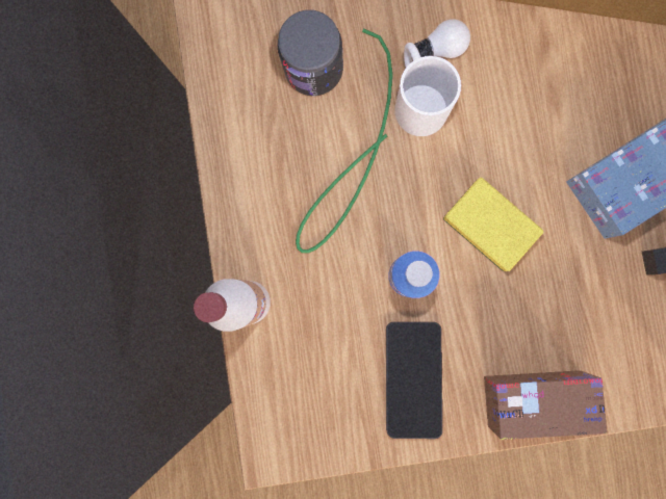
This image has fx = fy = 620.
So how far is the phone @ (414, 379) from the bulb @ (445, 41)?
=> approximately 45.1 centimeters
Camera-to-box @ (545, 404) range?
=> approximately 74.9 centimeters
Estimate the distance from the camera to the bulb @ (445, 41).
=> approximately 81.2 centimeters
How far off is the phone @ (414, 379) from whoever took this picture?
=> approximately 82.1 centimeters
